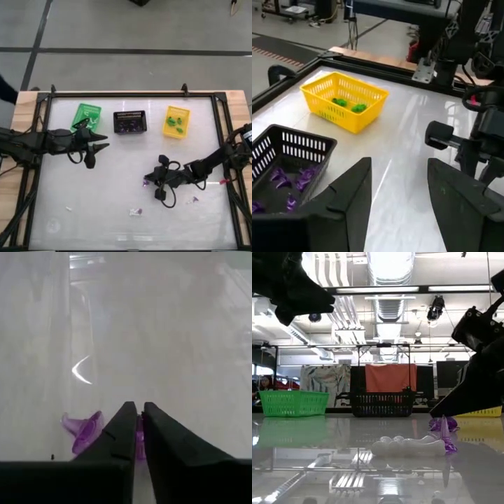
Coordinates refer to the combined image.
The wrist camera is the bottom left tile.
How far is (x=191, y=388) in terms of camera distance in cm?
13.9

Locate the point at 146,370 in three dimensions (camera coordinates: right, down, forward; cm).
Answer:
(1.3, -0.5, 14.7)

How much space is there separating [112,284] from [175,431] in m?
0.168

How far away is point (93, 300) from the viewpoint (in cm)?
19.1

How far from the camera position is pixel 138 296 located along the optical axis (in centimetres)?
19.4

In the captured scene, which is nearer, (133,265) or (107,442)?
(107,442)

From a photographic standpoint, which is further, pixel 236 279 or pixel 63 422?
pixel 236 279

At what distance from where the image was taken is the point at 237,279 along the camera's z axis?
0.694ft

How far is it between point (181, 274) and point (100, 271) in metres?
0.078

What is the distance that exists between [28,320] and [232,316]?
6.31 inches

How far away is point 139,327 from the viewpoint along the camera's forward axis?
0.171 m

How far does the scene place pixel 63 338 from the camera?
0.163m

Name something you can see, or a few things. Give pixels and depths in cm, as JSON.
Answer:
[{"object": "purple trinket", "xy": [84, 431], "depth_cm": 11.9}]

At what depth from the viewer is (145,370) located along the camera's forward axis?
0.147 m

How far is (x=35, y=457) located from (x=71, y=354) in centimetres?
7.0

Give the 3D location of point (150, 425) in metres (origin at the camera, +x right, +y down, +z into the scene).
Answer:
(0.009, 0.018, 0.087)

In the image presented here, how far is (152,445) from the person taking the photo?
8.6cm

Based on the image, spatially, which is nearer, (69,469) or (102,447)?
(69,469)
